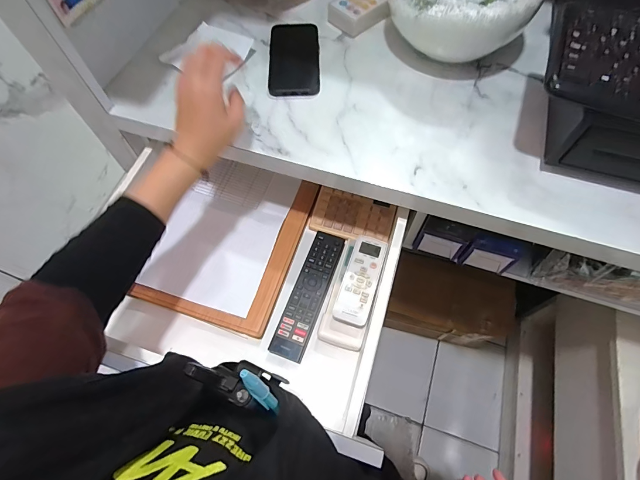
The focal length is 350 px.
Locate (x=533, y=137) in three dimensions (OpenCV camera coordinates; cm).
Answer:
(28.2, -13.6, 46.0)

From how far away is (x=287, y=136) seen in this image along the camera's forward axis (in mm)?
466

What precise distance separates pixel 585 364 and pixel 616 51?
601mm

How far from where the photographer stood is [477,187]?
0.42 meters

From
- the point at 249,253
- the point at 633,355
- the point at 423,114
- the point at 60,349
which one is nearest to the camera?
the point at 60,349

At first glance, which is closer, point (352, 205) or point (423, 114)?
point (423, 114)

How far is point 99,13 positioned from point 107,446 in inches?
20.77

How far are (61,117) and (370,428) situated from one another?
117.7 cm

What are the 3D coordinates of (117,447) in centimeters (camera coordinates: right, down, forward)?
(-11.5, 11.8, 19.8)

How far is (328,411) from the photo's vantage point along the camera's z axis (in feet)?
1.52

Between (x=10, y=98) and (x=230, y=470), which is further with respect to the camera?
(x=10, y=98)

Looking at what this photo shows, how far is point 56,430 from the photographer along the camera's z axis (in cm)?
17.7

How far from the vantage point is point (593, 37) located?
37.1cm

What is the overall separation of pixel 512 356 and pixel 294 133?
38.27 inches

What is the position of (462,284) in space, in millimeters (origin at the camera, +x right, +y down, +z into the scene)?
(355, 110, 866)

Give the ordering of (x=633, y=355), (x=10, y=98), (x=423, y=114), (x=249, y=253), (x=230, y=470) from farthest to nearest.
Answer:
(x=10, y=98)
(x=633, y=355)
(x=249, y=253)
(x=423, y=114)
(x=230, y=470)

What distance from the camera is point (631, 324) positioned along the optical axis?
626 mm

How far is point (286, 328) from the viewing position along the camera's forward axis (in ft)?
1.59

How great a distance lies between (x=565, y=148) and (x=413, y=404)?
875mm

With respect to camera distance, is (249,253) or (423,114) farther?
(249,253)

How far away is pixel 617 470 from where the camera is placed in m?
0.55

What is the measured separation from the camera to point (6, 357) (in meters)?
0.23

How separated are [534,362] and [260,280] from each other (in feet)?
2.85
